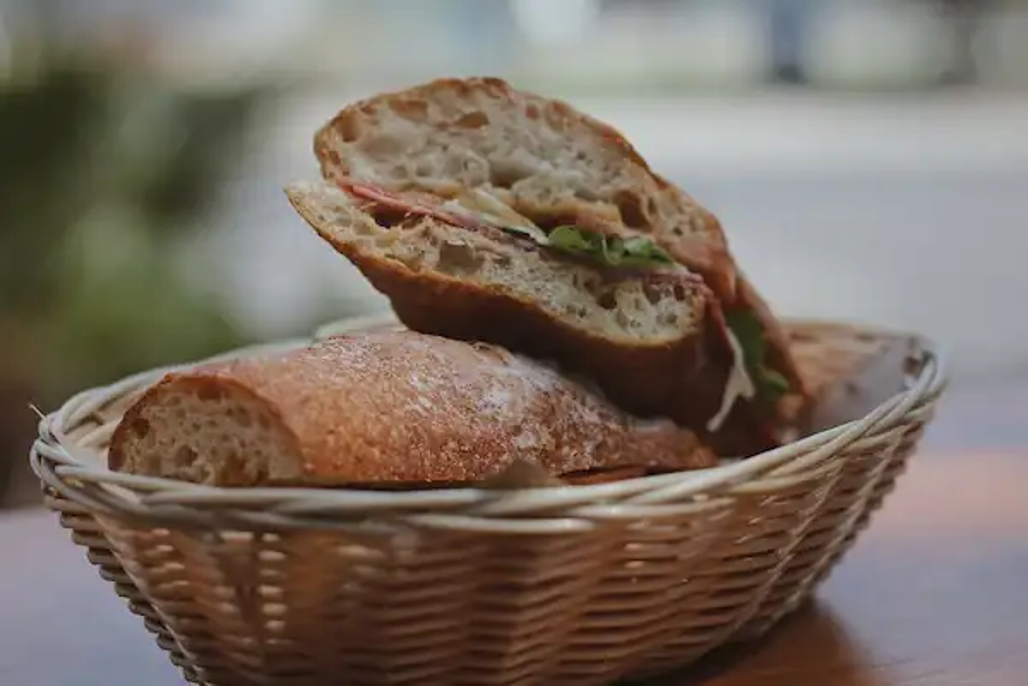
**Question:** is the sandwich half at x=549, y=249 more distant from the lens than the crusty bread loaf at x=382, y=419
Reply YES or NO.
**Answer:** YES

**Question:** Is it point x=468, y=165 or the basket rim that's farther from the camera?
**Answer:** Point x=468, y=165

**Question:** Find the distance between point x=893, y=559 and the camera. Give it in centimeters.
**Answer:** 64.6 cm

